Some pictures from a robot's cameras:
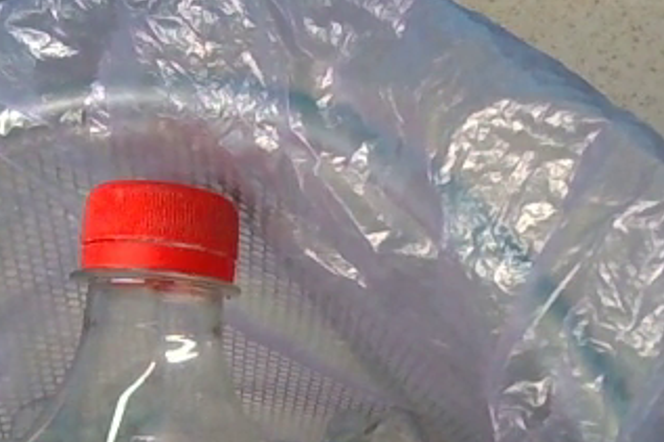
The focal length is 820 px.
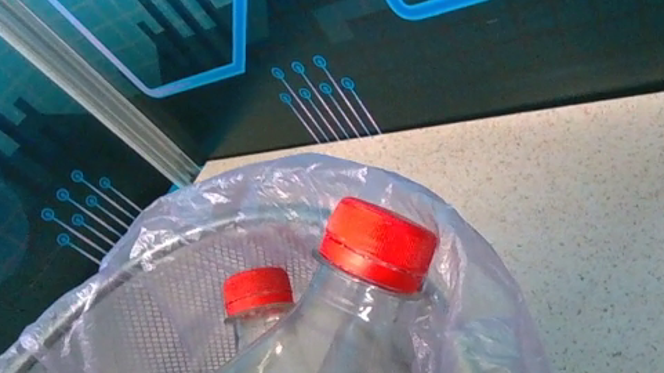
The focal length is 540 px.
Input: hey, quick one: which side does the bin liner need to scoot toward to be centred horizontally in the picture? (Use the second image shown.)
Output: right
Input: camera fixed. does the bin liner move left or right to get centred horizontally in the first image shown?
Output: left
